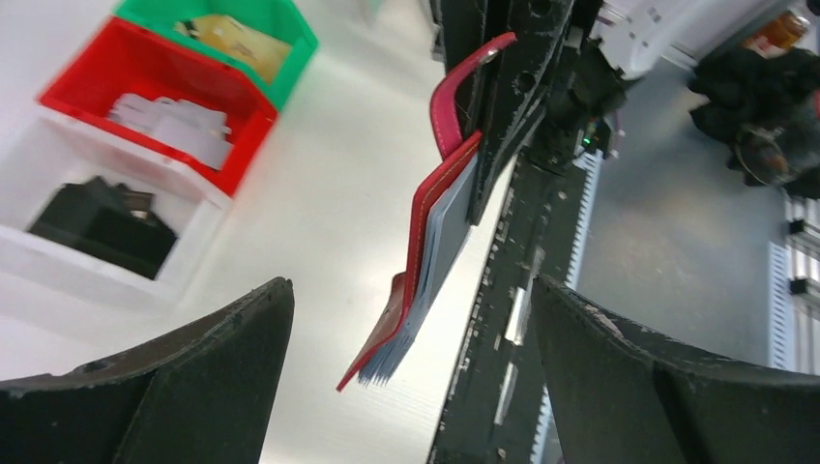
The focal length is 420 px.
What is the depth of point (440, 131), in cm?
17.9
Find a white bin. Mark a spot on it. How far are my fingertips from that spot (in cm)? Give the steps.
Where the fingertips would meet: pixel (411, 285), depth ≈ 14.9 cm
White bin: pixel (61, 152), depth ≈ 41.5 cm
Ahead = object depth - fingertip depth = 41.5 - 14.9 = 26.6 cm
Right of the fingertips ≈ -35.4 cm
Down from the fingertips ≈ -10.0 cm
Total distance = sqrt(ahead^2 + right^2 + down^2) = sqrt(26.6^2 + (-35.4)^2 + (-10.0)^2) = 45.4 cm
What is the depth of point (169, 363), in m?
0.077
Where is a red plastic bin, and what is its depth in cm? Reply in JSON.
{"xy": [129, 62], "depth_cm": 45.5}
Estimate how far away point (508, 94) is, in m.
0.180
